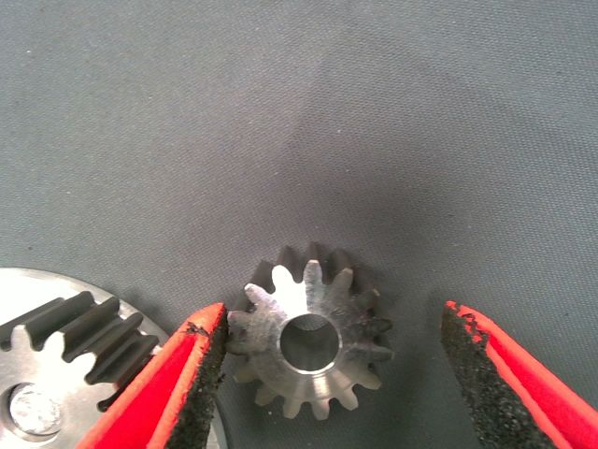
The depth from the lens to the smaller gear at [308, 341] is 106 mm.
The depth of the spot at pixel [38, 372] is 83 mm.
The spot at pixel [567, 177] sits 108 mm from the camera.
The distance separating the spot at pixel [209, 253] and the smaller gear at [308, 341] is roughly 41 mm.
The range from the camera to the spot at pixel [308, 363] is 94 mm.
